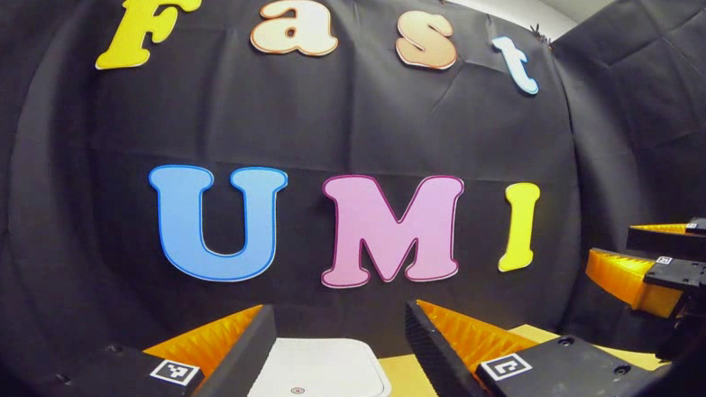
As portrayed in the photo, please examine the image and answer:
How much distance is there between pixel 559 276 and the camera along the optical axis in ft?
2.716

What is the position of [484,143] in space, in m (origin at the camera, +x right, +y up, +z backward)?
(0.370, 0.163, -0.731)

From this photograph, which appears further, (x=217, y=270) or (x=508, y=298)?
(x=508, y=298)

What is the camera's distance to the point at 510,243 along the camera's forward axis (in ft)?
2.515

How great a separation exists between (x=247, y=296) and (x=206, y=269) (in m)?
0.126

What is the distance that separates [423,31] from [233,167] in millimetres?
678

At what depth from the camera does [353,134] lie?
0.665 metres

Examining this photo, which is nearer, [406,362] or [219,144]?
[219,144]

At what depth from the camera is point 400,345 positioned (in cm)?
73.4

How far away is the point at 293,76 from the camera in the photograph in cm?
62.8

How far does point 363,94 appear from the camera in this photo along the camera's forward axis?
0.664 m

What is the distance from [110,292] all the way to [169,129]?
570 mm

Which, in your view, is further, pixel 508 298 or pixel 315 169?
pixel 508 298

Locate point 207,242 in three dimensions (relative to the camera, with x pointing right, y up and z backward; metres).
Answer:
(-0.339, -0.126, -0.614)

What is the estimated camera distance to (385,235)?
689 mm

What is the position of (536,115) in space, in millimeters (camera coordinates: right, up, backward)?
(614, 289, -773)

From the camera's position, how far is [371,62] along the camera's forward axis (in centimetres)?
66.3

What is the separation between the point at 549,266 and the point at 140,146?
1306mm

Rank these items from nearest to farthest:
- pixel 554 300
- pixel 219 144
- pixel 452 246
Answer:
pixel 219 144 → pixel 452 246 → pixel 554 300

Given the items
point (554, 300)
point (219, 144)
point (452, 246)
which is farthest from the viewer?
point (554, 300)

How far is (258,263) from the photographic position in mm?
637

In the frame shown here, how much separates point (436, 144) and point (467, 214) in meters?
0.225

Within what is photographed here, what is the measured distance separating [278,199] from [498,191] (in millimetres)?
592
